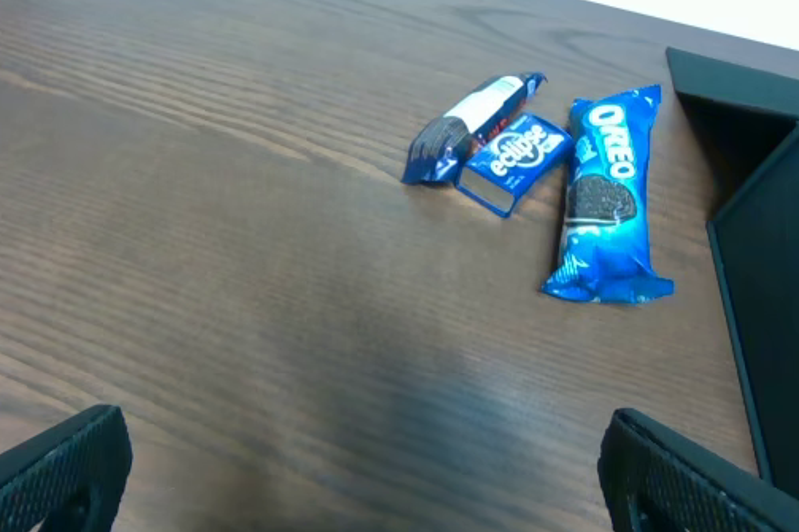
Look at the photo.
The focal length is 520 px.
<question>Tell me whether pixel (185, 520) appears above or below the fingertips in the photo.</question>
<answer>Pixel (185, 520) appears below the fingertips in the photo.</answer>
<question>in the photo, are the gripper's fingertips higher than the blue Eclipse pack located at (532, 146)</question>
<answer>No.</answer>
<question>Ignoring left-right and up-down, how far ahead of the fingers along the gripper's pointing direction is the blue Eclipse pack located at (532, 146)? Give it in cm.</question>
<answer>I'd say 24.2 cm.</answer>
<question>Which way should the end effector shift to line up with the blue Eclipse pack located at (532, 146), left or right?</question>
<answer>For the blue Eclipse pack located at (532, 146), it's right.</answer>
